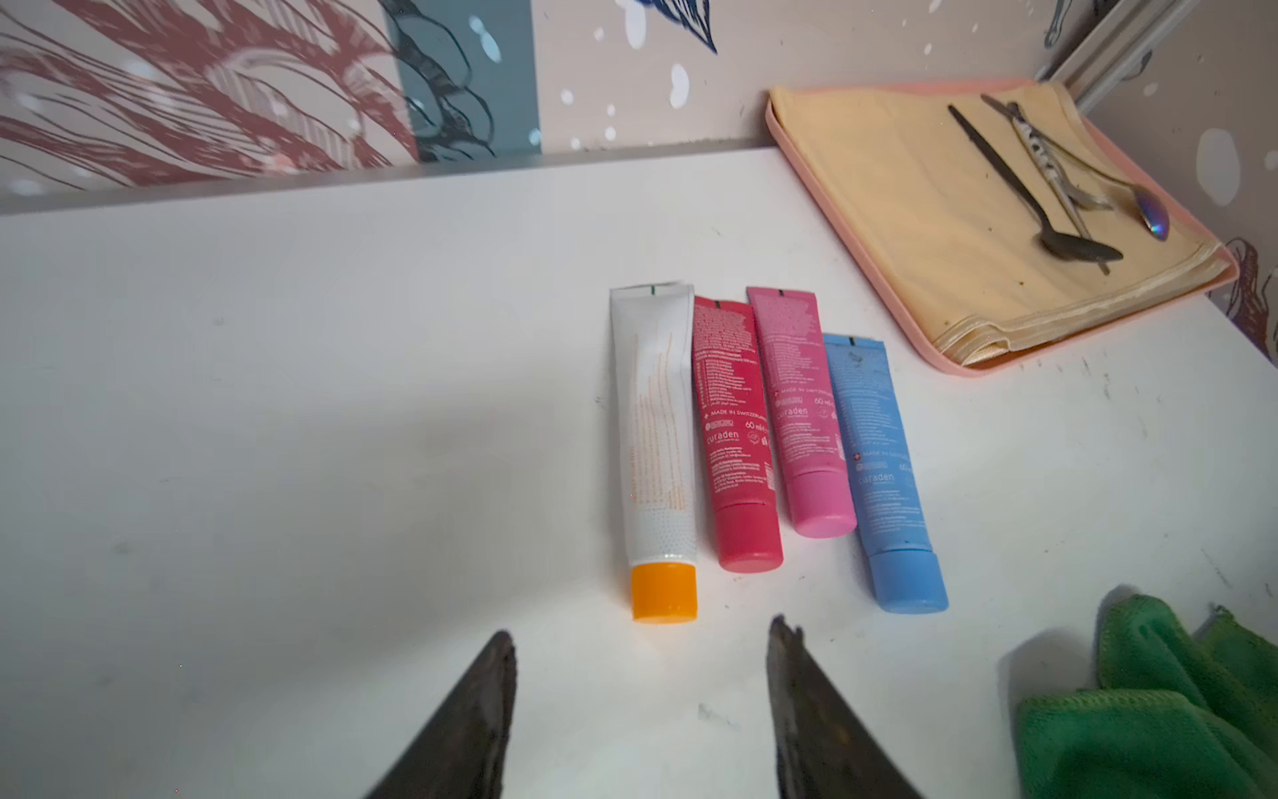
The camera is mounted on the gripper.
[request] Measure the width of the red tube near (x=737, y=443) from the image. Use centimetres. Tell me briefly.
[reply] In reality, the red tube near (x=737, y=443) is 3.5 centimetres wide.
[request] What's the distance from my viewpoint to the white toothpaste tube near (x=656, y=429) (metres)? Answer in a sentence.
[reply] The range from the camera to the white toothpaste tube near (x=656, y=429) is 0.215 metres.
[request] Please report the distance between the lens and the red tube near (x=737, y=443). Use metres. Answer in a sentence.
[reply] The camera sees the red tube near (x=737, y=443) at a depth of 0.218 metres.
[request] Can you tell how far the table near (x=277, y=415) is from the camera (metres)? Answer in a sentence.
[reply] The estimated depth of the table near (x=277, y=415) from the camera is 0.209 metres.
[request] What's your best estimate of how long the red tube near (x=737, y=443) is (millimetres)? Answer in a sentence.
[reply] The longest side of the red tube near (x=737, y=443) is approximately 147 millimetres.
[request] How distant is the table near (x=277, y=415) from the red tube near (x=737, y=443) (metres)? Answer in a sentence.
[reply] A straight line from the red tube near (x=737, y=443) to the table near (x=277, y=415) would be 0.218 metres long.
